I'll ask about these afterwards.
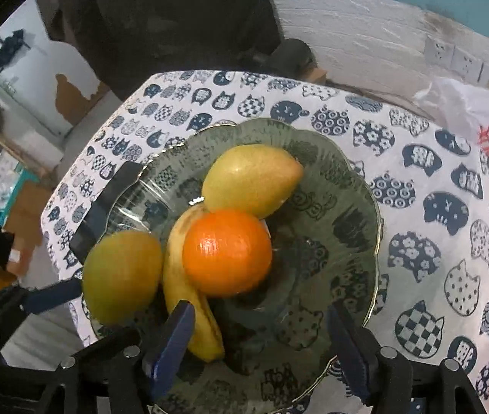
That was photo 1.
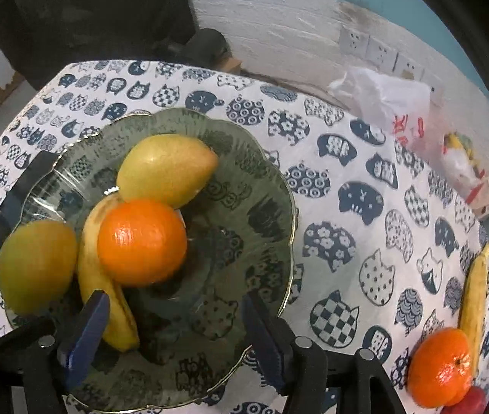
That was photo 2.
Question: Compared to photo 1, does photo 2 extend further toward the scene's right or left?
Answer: right

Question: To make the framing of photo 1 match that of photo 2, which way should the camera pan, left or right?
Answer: right

